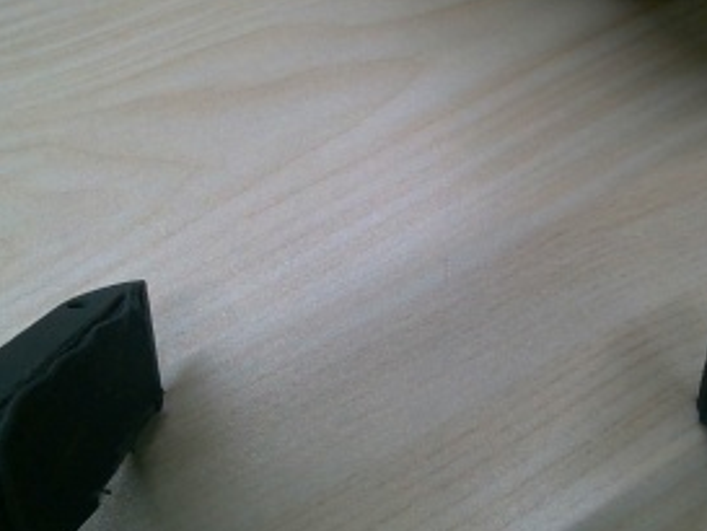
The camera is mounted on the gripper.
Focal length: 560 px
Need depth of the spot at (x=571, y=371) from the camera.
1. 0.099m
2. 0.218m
1

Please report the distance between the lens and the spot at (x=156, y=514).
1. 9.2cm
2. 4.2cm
1

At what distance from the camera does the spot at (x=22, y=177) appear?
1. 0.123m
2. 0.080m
1

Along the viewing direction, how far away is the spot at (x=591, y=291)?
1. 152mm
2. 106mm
2

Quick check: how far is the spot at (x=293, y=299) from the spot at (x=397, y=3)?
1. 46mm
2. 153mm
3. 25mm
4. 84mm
4

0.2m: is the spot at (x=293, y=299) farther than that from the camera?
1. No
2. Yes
1

